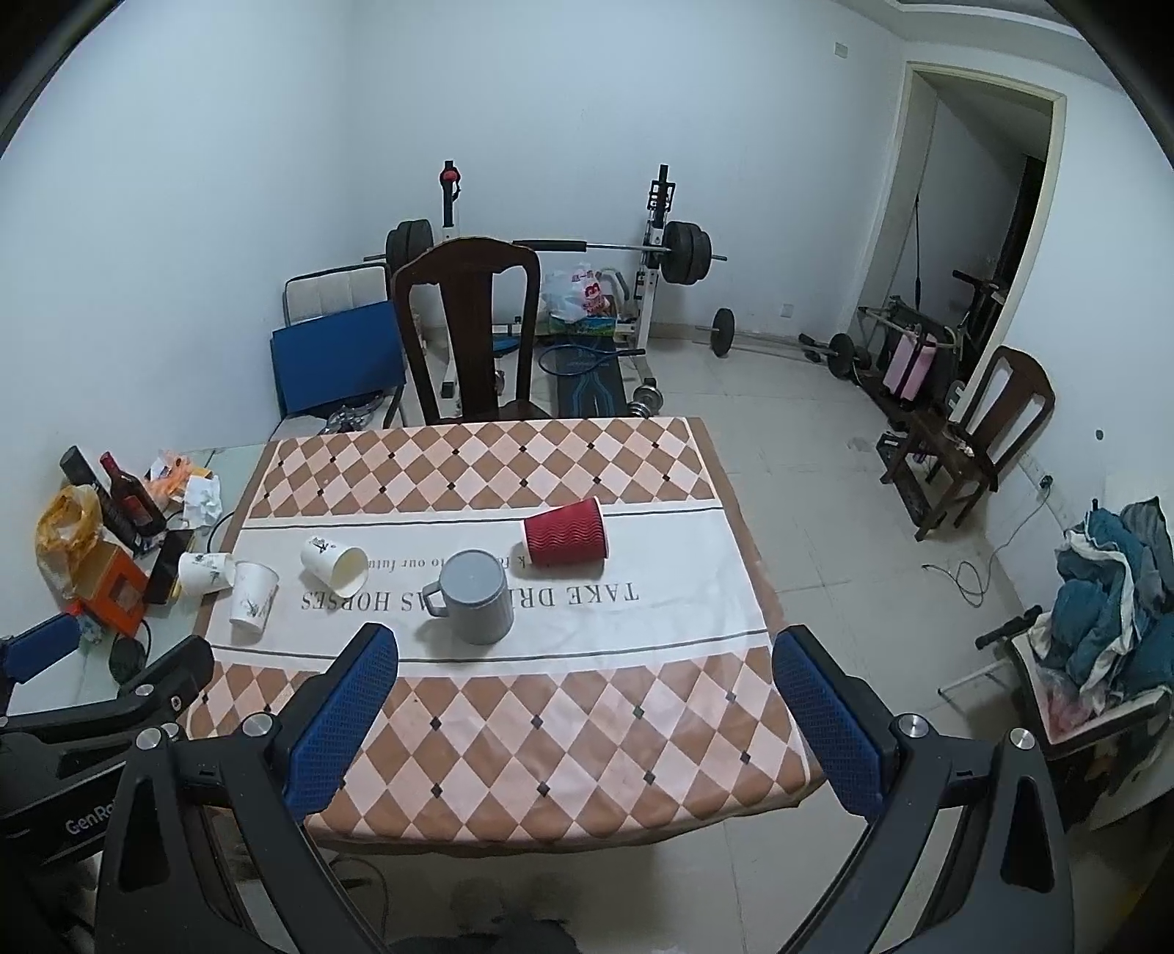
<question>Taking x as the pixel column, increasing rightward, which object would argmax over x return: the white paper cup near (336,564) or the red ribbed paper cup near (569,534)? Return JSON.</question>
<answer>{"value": "the red ribbed paper cup"}</answer>
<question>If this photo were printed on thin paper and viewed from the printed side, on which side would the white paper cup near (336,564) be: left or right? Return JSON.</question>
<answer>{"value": "left"}</answer>
